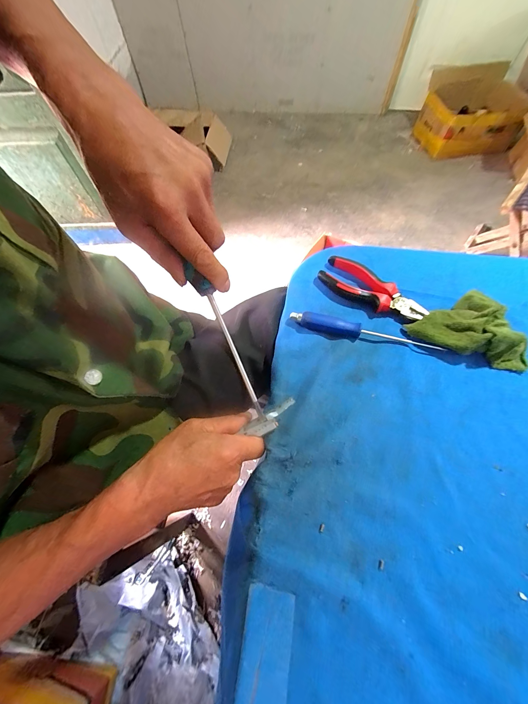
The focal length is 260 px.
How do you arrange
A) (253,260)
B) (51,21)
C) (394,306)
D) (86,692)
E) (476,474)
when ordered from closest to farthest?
(51,21), (476,474), (394,306), (86,692), (253,260)

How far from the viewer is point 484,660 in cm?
21.7

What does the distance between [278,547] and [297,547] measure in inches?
0.71

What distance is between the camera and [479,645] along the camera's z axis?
221 millimetres

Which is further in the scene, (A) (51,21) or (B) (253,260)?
(B) (253,260)

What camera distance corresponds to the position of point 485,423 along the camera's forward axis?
0.297m

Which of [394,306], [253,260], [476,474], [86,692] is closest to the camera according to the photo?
[476,474]

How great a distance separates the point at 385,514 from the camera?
263 millimetres

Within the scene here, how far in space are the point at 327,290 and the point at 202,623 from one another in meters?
0.896

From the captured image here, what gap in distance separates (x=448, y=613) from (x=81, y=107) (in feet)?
1.611

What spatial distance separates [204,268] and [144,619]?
3.162 feet

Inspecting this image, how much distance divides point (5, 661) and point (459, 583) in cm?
99.7

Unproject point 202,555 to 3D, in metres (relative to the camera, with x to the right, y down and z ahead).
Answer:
(-0.180, 0.600, 0.779)

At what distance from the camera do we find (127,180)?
0.188 metres

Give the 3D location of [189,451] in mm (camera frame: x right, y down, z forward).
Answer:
(-71, 95, 252)

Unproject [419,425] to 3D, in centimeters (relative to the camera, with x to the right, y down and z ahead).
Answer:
(17.5, 8.3, 29.9)

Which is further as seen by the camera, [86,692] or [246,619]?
[86,692]

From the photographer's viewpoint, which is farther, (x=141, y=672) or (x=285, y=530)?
(x=141, y=672)

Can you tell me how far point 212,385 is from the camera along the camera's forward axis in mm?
366

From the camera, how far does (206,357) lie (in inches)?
15.04

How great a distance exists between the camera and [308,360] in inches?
13.14

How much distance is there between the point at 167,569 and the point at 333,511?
2.420 feet

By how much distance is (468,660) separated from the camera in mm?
217
